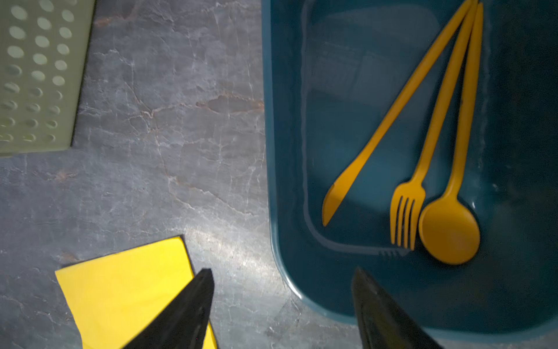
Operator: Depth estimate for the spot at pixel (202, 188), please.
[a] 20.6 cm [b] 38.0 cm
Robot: [a] 20.6 cm
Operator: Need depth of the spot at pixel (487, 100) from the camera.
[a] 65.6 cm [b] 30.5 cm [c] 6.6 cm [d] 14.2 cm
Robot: [d] 14.2 cm
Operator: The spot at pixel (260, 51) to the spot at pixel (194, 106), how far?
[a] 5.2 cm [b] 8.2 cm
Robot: [b] 8.2 cm
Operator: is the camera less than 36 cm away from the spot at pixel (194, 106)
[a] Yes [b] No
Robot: [a] Yes
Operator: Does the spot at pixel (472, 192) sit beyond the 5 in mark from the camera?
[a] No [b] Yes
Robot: [b] Yes
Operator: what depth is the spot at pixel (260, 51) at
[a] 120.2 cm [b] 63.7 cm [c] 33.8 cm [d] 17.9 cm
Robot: [d] 17.9 cm
